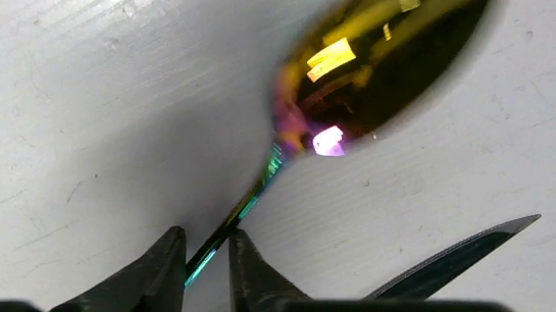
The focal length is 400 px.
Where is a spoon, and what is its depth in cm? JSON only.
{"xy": [383, 44], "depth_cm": 10.1}
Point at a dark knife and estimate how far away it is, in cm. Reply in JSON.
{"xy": [425, 278], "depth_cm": 16.1}
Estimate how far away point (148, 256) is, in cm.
11.1
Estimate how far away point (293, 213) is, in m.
0.145
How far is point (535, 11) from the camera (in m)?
0.116
